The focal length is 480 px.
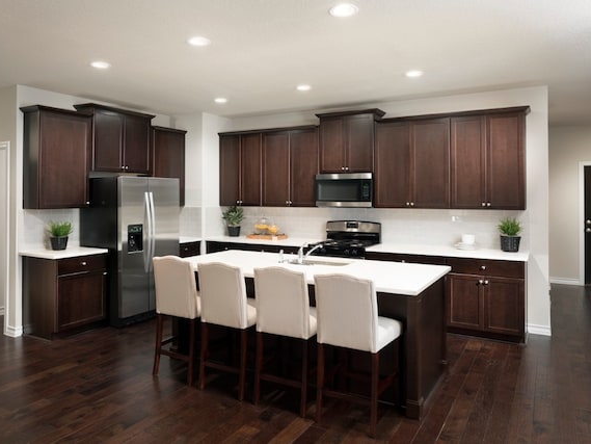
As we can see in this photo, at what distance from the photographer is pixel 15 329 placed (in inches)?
197

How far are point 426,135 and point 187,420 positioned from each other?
394 centimetres

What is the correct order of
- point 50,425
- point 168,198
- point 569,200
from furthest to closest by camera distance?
point 569,200, point 168,198, point 50,425

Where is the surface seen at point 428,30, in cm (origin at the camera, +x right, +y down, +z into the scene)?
(95, -137, 344)

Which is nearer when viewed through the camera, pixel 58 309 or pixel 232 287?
pixel 232 287

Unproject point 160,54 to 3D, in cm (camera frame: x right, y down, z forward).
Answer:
(-113, -139, 398)

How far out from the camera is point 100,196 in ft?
17.7

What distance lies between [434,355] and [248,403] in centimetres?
142

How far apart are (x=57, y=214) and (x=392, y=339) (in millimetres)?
4159

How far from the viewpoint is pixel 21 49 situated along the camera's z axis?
382cm

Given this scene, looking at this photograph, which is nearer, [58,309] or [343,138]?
[58,309]

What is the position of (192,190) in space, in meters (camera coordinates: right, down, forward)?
(-1.47, -0.45, 6.81)

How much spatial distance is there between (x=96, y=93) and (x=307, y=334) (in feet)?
12.7

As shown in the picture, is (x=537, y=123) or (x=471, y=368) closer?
(x=471, y=368)

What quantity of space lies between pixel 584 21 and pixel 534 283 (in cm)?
284

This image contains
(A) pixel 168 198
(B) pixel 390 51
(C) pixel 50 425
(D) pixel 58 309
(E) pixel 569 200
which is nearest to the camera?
(C) pixel 50 425

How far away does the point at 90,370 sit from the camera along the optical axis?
13.0 feet

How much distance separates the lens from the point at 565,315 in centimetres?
584

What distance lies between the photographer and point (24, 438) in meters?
2.85

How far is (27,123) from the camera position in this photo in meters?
5.02

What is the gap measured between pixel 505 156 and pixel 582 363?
214 cm

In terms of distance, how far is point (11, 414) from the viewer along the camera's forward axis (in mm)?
3160

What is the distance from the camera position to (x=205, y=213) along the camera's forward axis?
22.1ft
